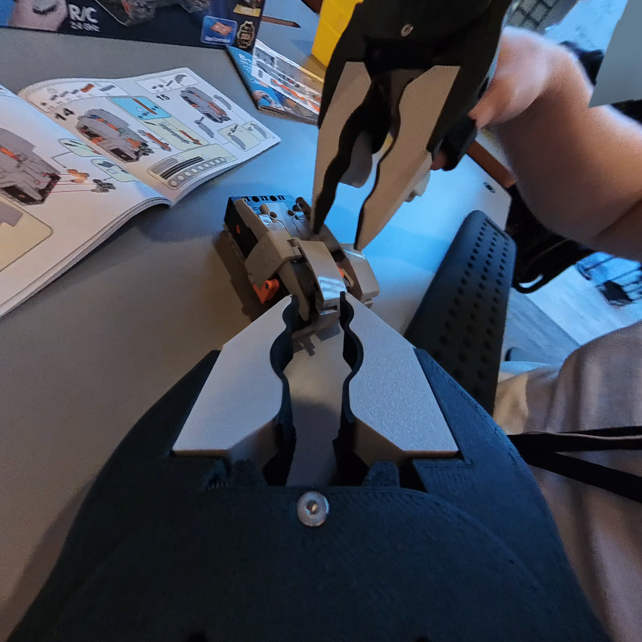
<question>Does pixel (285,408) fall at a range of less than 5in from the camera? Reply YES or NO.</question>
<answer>YES.</answer>
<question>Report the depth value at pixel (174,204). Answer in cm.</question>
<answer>21.2cm.</answer>
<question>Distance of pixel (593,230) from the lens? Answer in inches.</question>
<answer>11.7in.</answer>
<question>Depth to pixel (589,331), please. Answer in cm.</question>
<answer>236.5cm.</answer>
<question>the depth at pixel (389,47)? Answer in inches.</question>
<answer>6.1in.</answer>
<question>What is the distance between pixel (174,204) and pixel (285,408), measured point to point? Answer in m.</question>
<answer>0.208m.</answer>
